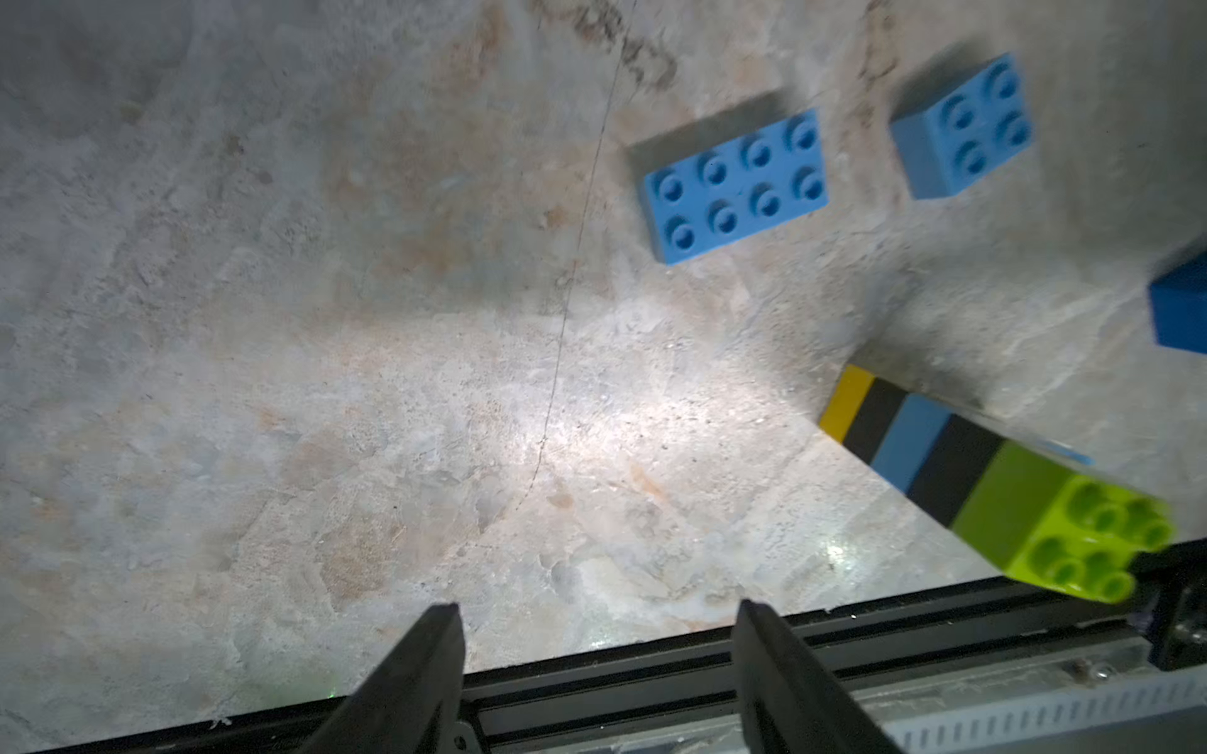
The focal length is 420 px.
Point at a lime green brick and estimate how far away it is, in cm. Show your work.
Location: (1062, 527)
Edge pixels: (1040, 586), (1085, 475)
Apparent span = sqrt((1085 - 1040)^2 + (586 - 475)^2) = 120 px
True span ≈ 3.5 cm
Depth = focal length * true span / apparent span = 420 * 3.5 / 120 = 12.2 cm
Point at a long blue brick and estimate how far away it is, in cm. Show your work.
Location: (744, 186)
Edge pixels: (649, 221), (821, 157)
Apparent span = sqrt((821 - 649)^2 + (221 - 157)^2) = 184 px
True span ≈ 6.5 cm
Depth = focal length * true span / apparent span = 420 * 6.5 / 184 = 14.8 cm
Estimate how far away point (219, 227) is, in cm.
16.4
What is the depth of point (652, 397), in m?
0.20
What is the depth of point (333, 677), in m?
0.24
